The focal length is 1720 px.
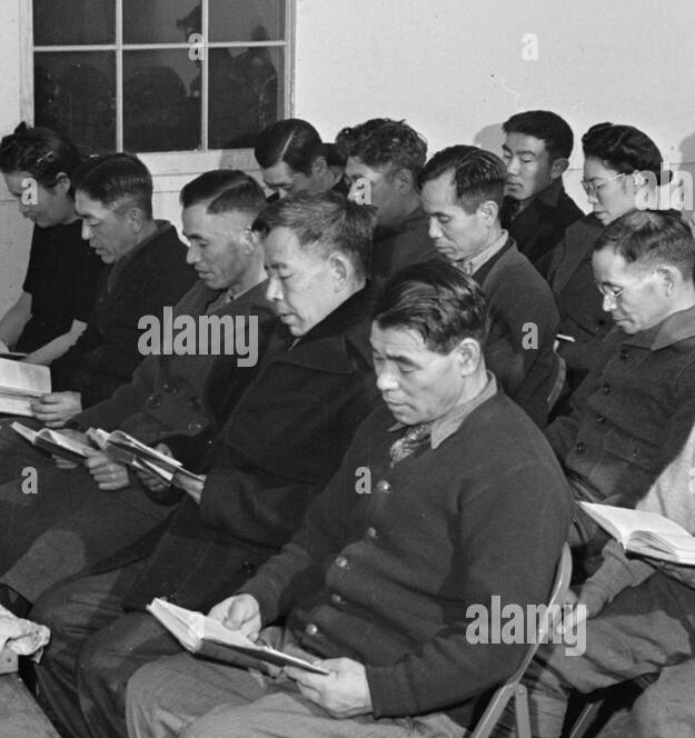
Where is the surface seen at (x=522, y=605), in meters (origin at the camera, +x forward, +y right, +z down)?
(3.35, 0.33, 0.46)

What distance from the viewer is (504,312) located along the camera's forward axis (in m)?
4.94

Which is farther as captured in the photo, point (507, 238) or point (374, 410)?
point (507, 238)

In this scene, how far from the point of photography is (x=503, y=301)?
4966 millimetres

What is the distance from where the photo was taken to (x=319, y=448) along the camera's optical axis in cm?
408

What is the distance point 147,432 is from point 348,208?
3.88 ft

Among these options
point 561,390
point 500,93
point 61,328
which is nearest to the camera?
point 561,390

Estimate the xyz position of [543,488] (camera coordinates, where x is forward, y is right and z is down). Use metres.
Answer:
(3.41, 0.38, 0.23)

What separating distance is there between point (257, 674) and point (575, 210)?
3179mm

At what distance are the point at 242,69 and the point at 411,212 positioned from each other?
67.2 inches

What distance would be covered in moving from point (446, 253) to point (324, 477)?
1.30 metres

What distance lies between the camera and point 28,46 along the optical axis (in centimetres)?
658

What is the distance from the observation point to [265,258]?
421 centimetres

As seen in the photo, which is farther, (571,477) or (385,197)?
(385,197)

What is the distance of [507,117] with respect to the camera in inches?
297

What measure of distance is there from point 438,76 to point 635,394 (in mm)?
3144

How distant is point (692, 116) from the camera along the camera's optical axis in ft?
26.2

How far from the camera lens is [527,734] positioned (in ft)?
11.7

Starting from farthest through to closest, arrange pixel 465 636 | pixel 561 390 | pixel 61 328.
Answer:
1. pixel 61 328
2. pixel 561 390
3. pixel 465 636

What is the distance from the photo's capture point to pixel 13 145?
605cm

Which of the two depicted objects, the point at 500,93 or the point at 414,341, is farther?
the point at 500,93

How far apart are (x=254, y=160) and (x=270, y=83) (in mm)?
330

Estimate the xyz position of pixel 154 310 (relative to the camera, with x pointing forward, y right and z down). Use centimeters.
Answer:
(529, -60, -18)
